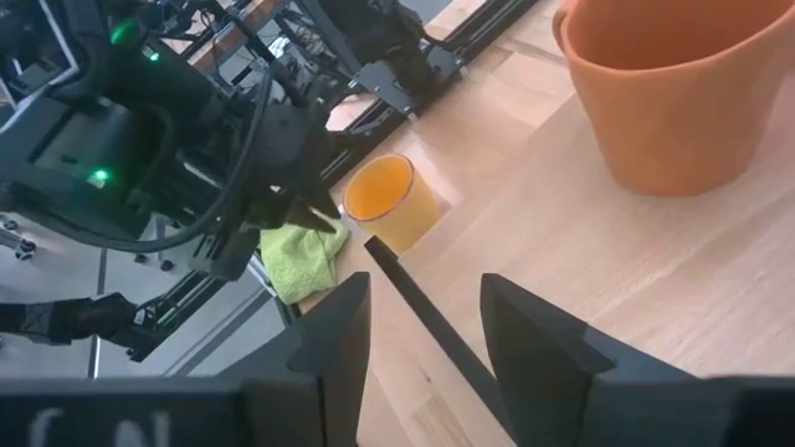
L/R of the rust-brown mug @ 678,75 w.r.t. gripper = right
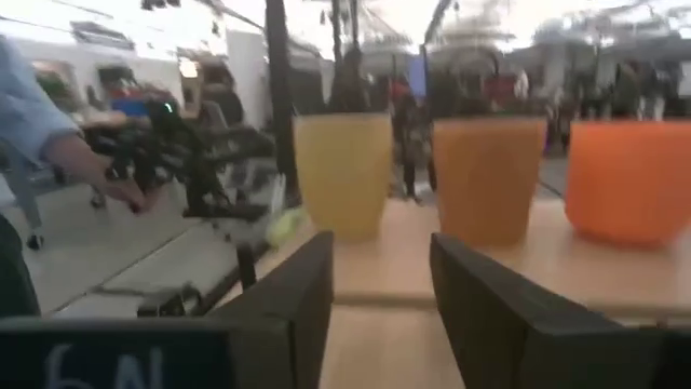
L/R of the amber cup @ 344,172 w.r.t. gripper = left
